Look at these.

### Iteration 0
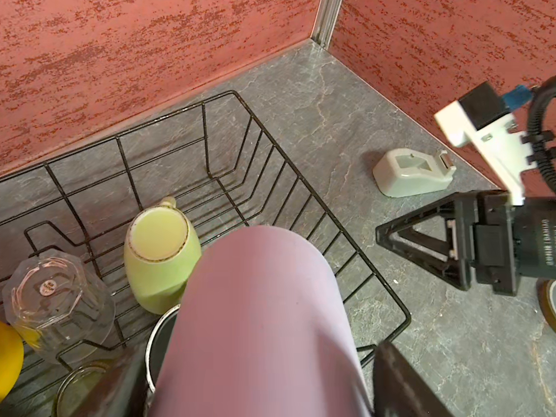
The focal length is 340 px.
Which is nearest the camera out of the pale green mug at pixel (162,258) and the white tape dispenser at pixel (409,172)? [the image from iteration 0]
The pale green mug

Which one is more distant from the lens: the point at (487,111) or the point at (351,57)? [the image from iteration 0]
The point at (351,57)


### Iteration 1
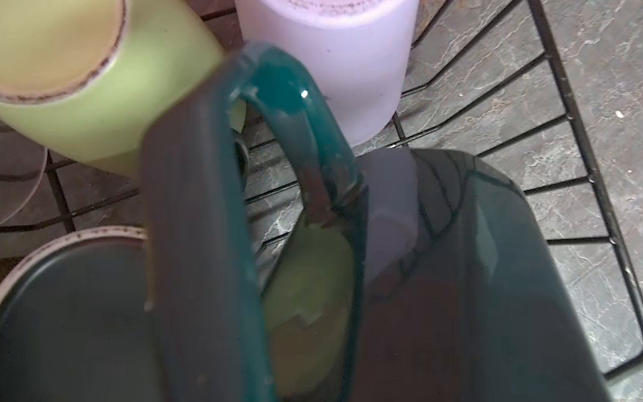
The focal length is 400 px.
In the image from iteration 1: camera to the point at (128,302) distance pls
~14.8cm

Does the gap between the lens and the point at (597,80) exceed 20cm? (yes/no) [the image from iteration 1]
Yes

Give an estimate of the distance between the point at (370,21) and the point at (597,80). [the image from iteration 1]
~23.6cm

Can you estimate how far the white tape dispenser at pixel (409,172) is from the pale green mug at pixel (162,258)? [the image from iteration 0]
~38.5cm

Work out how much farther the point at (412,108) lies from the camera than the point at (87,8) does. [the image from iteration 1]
~12.2cm

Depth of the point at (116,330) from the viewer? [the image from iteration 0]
~37.8cm

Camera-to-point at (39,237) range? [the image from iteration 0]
~43.0cm

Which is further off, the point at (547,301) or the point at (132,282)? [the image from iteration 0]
The point at (547,301)

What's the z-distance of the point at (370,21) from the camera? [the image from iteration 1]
~11.8cm

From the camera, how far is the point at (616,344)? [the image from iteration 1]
~25.2cm

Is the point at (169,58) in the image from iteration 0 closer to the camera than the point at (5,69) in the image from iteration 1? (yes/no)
No

